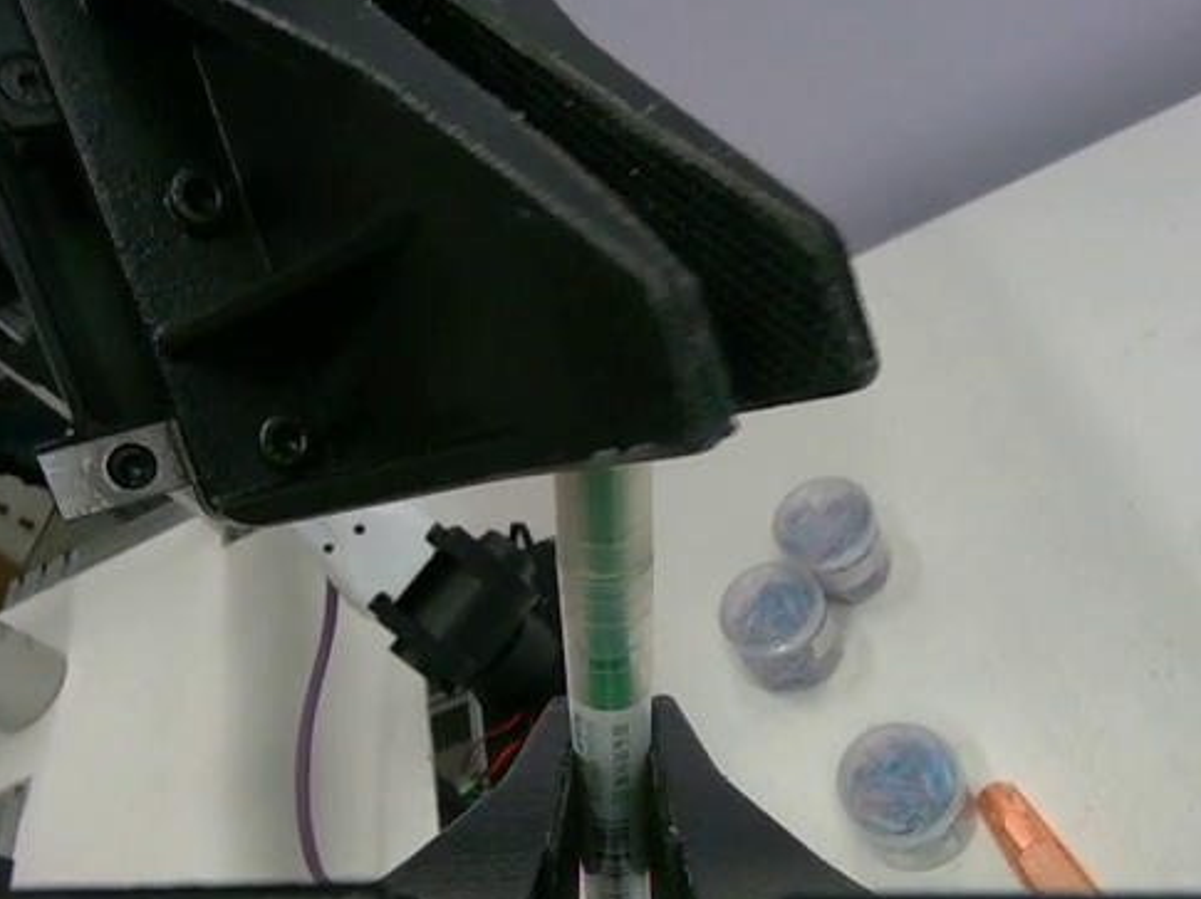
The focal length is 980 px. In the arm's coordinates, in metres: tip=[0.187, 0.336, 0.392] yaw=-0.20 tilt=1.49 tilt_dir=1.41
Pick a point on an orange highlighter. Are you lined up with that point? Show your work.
Orange highlighter: at (1036, 853)
Where the gripper would land if lowered straight down: (619, 687)
Error right in the image ≈ 0.048 m
Error up in the image ≈ 0.078 m (measured parallel to the ground, though from here the point appears below the landing spot)
Image right, in the arm's axes = (cos(yaw), sin(yaw)) = (cos(-0.20), sin(-0.20)) = (0.980, -0.199)
Image up, in the arm's axes = (-sin(yaw), cos(yaw)) = (0.199, 0.980)
Move = error right · image right + error up · image up = 0.048 · (0.980, -0.199) + 0.078 · (0.199, 0.980) = (0.063, 0.067) m
Target = tip + move = (0.187, 0.336) + (0.063, 0.067) = (0.250, 0.403) m
Distance to move = √(0.063² + 0.067²) = 0.092 m
Lined up (within 0.02 m)? 0.092 ≥ 0.02, so no
